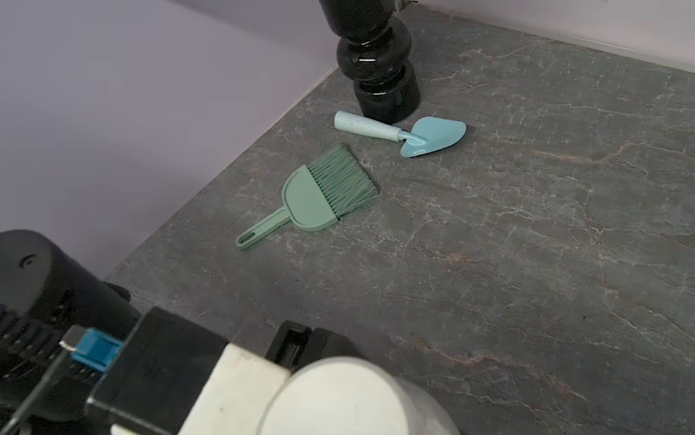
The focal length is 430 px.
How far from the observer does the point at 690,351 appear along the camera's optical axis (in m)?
0.32

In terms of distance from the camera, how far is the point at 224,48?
68.9 cm

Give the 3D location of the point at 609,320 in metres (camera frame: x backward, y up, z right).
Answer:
(-0.364, -0.088, 0.243)

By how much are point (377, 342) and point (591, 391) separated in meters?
0.21

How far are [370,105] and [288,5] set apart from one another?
0.723ft

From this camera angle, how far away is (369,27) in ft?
1.81

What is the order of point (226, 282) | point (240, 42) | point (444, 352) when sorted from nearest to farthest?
point (444, 352)
point (226, 282)
point (240, 42)

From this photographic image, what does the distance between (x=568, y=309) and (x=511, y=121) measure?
0.27m

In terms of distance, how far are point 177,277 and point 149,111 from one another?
0.22m

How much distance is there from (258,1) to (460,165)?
15.37 inches

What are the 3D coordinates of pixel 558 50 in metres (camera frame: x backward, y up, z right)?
(-0.612, 0.221, 0.306)

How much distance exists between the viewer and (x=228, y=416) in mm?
120

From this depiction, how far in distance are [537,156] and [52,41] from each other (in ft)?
1.94

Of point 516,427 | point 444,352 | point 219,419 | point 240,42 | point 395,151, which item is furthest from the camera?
point 240,42

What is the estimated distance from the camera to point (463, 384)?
378 mm

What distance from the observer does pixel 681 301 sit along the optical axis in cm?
35.0

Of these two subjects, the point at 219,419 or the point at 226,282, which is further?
the point at 226,282

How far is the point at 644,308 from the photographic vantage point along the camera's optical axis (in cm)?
35.9

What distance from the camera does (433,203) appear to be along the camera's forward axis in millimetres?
523

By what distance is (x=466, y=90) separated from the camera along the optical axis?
630 millimetres

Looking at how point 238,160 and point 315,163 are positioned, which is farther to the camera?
point 238,160

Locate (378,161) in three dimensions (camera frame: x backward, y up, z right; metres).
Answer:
(-0.604, 0.069, 0.047)

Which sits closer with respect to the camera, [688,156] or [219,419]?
[219,419]
